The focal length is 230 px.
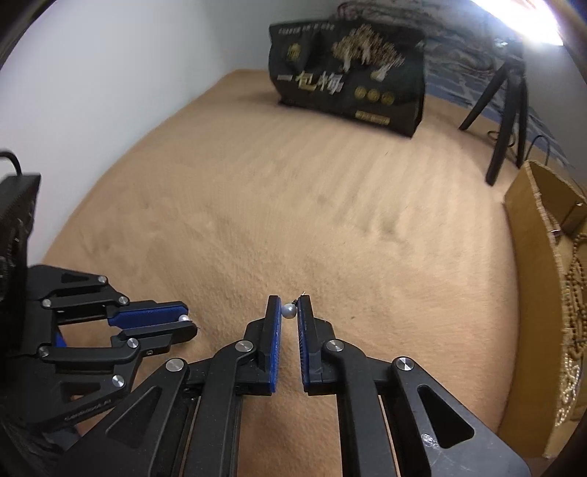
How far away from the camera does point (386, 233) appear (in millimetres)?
169

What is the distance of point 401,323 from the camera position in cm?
13.0

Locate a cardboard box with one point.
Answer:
[539,294]

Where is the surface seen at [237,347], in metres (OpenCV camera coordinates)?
(-0.019, 0.039, 0.078)

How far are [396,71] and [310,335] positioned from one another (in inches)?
11.36

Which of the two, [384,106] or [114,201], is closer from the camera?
[384,106]

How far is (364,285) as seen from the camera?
149 millimetres

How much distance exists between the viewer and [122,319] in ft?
0.37

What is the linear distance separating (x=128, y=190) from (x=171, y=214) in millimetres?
134

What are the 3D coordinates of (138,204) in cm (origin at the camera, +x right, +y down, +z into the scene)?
(-19.9, -5.1, 24.6)

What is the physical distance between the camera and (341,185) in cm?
20.5

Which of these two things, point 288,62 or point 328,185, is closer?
point 328,185

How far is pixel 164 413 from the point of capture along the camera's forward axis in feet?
0.14

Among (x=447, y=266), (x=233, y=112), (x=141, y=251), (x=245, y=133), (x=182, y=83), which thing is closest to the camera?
(x=447, y=266)

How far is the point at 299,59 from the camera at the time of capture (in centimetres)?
25.0

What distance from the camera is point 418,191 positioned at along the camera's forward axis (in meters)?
0.19

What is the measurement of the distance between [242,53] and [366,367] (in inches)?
28.61

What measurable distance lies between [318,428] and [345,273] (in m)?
0.11
